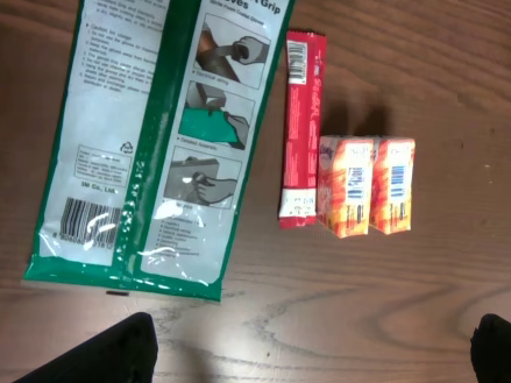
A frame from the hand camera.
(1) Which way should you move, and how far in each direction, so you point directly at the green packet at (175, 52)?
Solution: About 9.4 cm to the left and 5.0 cm up.
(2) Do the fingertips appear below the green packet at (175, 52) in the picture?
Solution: Yes.
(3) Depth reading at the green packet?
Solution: It's about 26.1 cm away.
